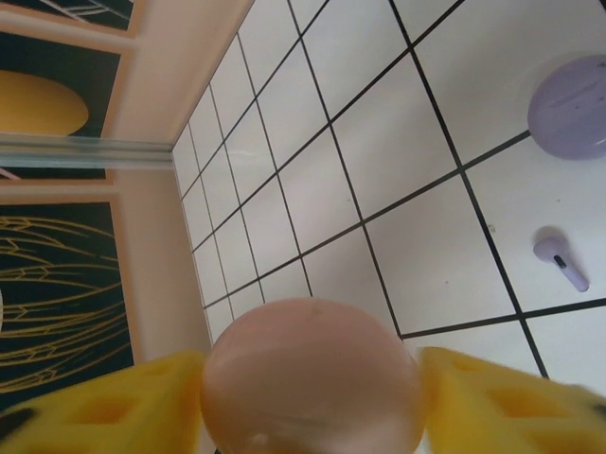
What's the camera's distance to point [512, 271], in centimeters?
Somewhere near 22.8 cm.
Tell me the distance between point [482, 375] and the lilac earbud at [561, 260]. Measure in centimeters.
approx 15.9 cm
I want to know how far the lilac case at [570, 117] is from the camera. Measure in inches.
It's 7.2 in away.
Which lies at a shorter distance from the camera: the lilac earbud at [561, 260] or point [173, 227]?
That would be the lilac earbud at [561, 260].
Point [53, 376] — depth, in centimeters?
Around 54.9 cm.
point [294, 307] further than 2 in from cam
yep
